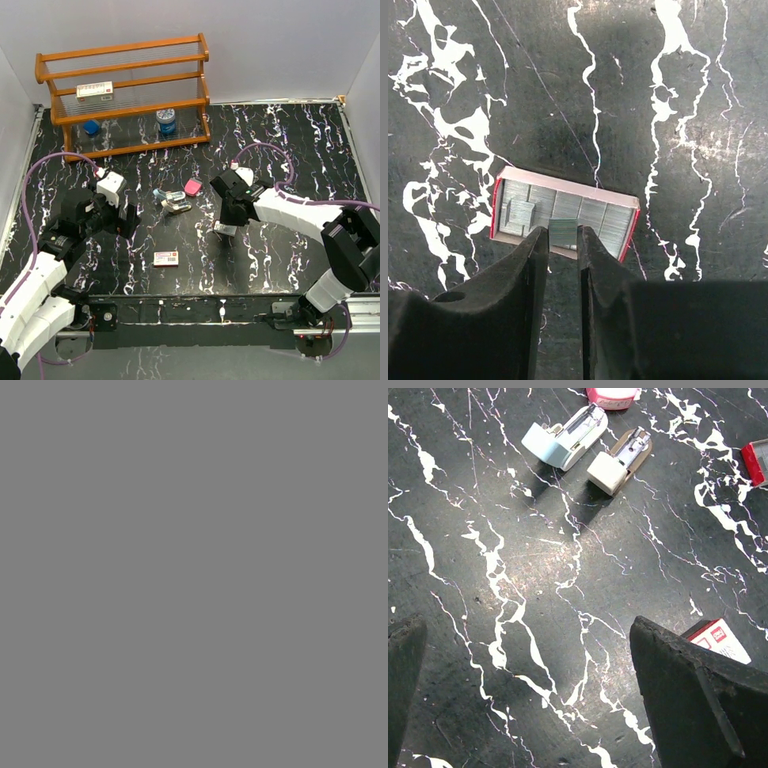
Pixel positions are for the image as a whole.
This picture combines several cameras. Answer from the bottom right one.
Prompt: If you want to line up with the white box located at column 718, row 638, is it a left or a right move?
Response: right

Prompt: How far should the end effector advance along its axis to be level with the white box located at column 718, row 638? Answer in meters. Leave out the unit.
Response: 0.048

